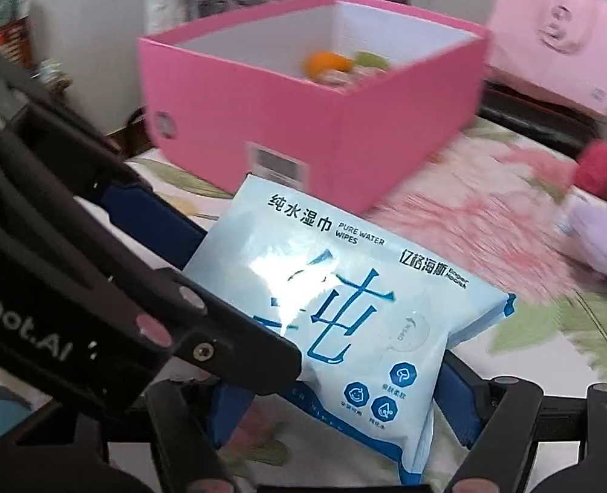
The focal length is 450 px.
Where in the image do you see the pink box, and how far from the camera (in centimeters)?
[311, 127], 25.5 centimeters

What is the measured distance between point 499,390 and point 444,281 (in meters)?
0.052

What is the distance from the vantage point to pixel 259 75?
0.847 ft

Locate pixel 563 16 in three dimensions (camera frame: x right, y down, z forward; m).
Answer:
(0.538, -0.497, 0.748)

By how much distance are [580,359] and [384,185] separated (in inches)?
7.42

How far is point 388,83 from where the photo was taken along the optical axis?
0.266m

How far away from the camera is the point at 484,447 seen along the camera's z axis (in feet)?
0.214

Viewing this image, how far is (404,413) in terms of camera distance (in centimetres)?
11.9

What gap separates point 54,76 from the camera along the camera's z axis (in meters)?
1.058

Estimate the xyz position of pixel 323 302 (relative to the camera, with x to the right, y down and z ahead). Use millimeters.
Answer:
(6, 18, 144)

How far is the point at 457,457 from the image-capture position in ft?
0.619

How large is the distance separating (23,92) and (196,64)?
177 mm

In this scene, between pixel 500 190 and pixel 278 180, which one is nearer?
pixel 278 180

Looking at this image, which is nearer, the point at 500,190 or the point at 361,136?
the point at 361,136

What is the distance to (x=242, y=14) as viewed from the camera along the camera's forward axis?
39.7cm

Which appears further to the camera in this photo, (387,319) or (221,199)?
(221,199)

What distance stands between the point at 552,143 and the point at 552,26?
26.1 centimetres

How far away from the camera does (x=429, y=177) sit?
375 millimetres
